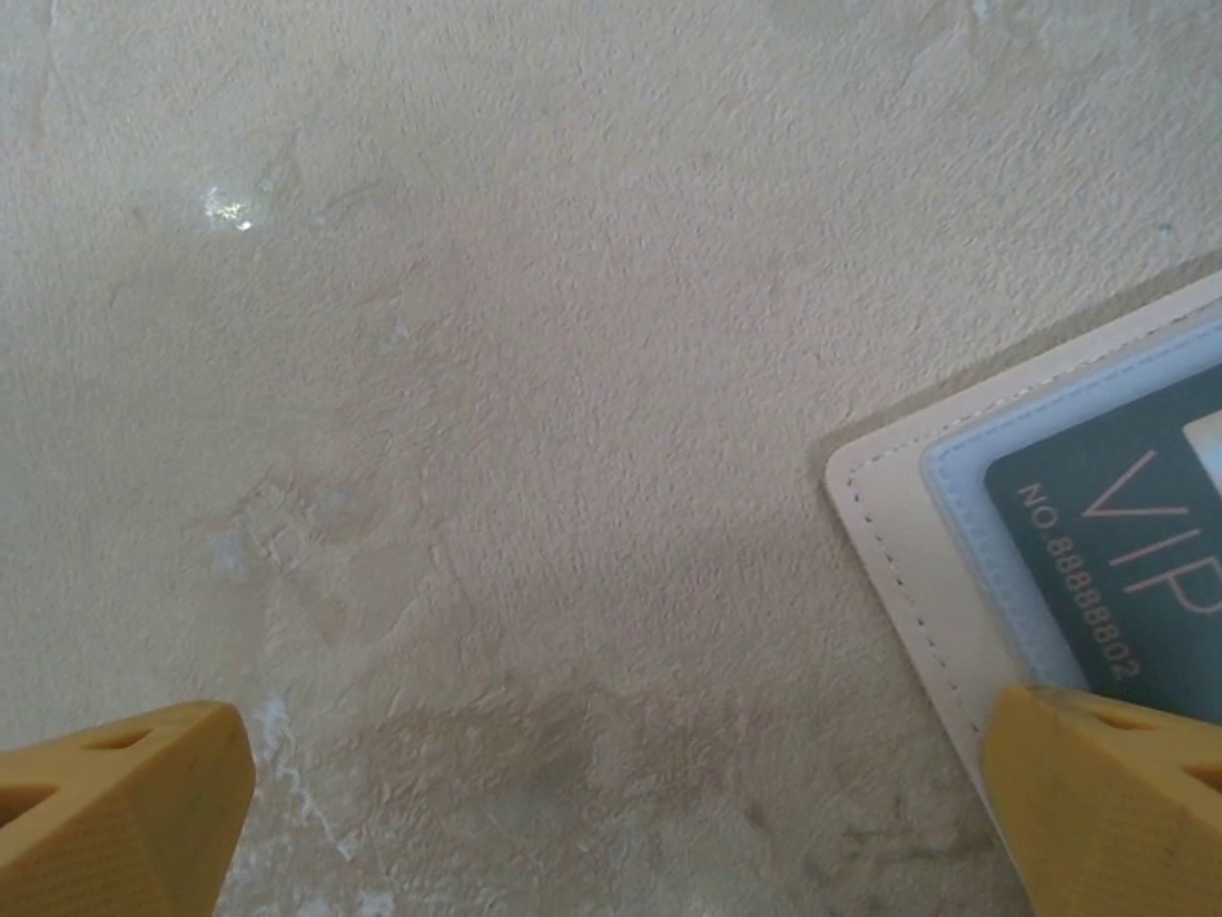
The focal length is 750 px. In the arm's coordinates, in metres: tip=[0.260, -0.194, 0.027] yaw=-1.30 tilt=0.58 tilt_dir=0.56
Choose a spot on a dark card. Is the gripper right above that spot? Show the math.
Dark card: at (1125, 535)
Spot straight below the gripper: (626, 702)
Offset right in the image ≈ 0.064 m
Offset up in the image ≈ 0.024 m
Image right, in the arm's axes = (cos(yaw), sin(yaw)) = (cos(-1.30), sin(-1.30)) = (0.267, -0.964)
Image up, in the arm's axes = (-sin(yaw), cos(yaw)) = (0.964, 0.267)
Move = offset right * image right + offset up * image up = 0.064 * (0.267, -0.964) + 0.024 * (0.964, 0.267) = (0.040, -0.055) m
Goal = tip + move = (0.260, -0.194) + (0.040, -0.055) = (0.300, -0.249) m
Length of the move = sqrt(0.040^2 + (-0.055)^2) = 0.068 m
Lined up (within 0.02 m)? 0.068 >= 0.02, so no
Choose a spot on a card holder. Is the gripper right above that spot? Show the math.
Card holder: at (888, 507)
Spot straight below the gripper: (626, 702)
Offset right in the image ≈ 0.037 m
Offset up in the image ≈ 0.027 m
Image right, in the arm's axes = (cos(yaw), sin(yaw)) = (cos(-1.30), sin(-1.30)) = (0.267, -0.964)
Image up, in the arm's axes = (-sin(yaw), cos(yaw)) = (0.964, 0.267)
Move = offset right * image right + offset up * image up = 0.037 * (0.267, -0.964) + 0.027 * (0.964, 0.267) = (0.036, -0.028) m
Goal = tip + move = (0.260, -0.194) + (0.036, -0.028) = (0.296, -0.222) m
Length of the move = sqrt(0.036^2 + (-0.028)^2) = 0.046 m
Lined up (within 0.02 m)? 0.046 >= 0.02, so no
